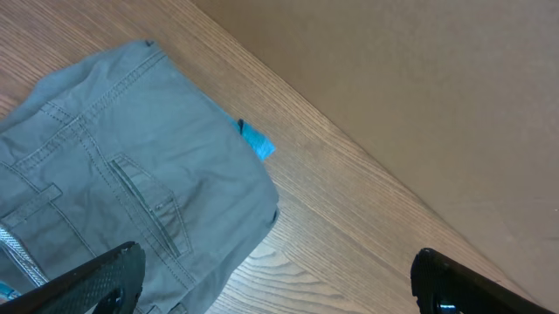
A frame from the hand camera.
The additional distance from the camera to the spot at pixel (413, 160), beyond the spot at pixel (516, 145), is 12.2 centimetres.
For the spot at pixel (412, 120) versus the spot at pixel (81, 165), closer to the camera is the spot at pixel (81, 165).
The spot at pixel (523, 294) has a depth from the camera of 72.1 centimetres.
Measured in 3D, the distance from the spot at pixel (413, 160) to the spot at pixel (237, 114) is 32.3 centimetres.
